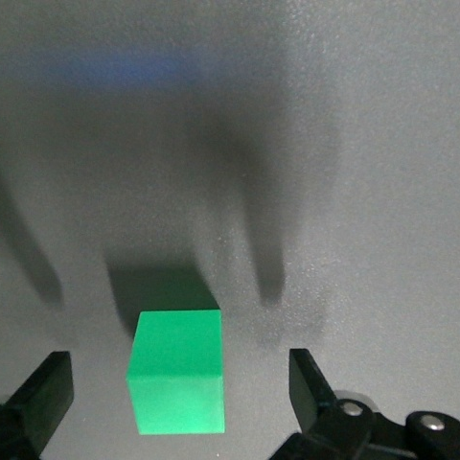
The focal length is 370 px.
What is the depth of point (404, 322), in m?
0.16
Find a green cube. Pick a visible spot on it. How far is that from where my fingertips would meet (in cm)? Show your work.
Where the fingertips would meet: pixel (181, 374), depth ≈ 16.4 cm
Green cube: pixel (175, 373), depth ≈ 13.3 cm
Ahead = object depth − fingertip depth = 13.3 − 16.4 = -3.1 cm
Right of the fingertips ≈ 0.0 cm
Down from the fingertips ≈ -1.2 cm
Distance = √(ahead² + right² + down²) = √((-3.1)² + 0.0² + (-1.2)²) = 3.3 cm
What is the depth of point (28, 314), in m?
0.16
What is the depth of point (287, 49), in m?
0.11
